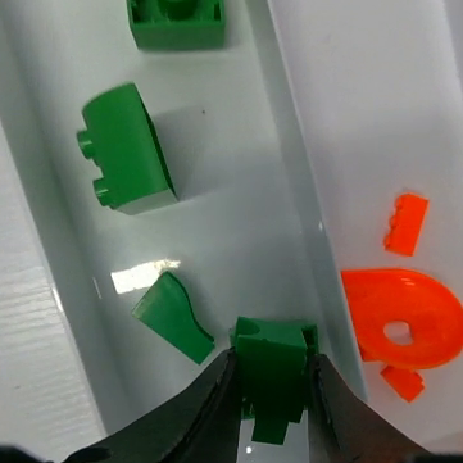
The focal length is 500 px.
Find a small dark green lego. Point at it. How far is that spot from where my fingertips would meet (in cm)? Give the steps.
Where the fingertips would meet: at (274, 360), depth: about 14.9 cm
Small dark green lego: at (166, 18), depth: about 17.2 cm
Ahead = object depth - fingertip depth = 17.2 - 14.9 = 2.3 cm
Right of the fingertips: about -3.9 cm
Down from the fingertips: about -11.5 cm
Total distance = sqrt(ahead^2 + right^2 + down^2) = sqrt(2.3^2 + (-3.9)^2 + (-11.5)^2) = 12.4 cm
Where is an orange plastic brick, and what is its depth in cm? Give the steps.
Pixel: (412, 207)
Edges: (397, 253), (414, 194)
Span in pixels = sqrt((414 - 397)^2 + (253 - 194)^2) = 61 px
True span: about 2.4 cm
Distance from the camera = focal length * true span / span in pixels = 500 * 2.4 / 61 = 19.7 cm
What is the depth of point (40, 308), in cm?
19.2
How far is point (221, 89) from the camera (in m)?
0.191
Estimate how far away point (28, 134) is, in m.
0.168
